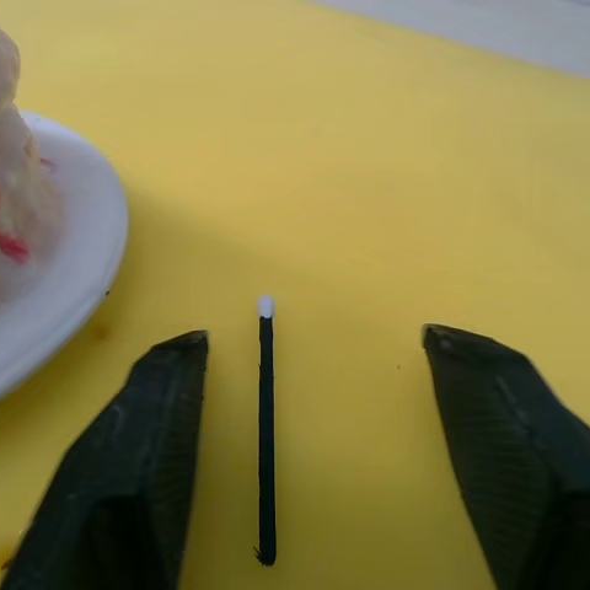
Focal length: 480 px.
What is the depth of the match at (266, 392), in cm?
9.9
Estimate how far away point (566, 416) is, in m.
0.067
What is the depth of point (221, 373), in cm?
10.2
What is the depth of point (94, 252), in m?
0.108
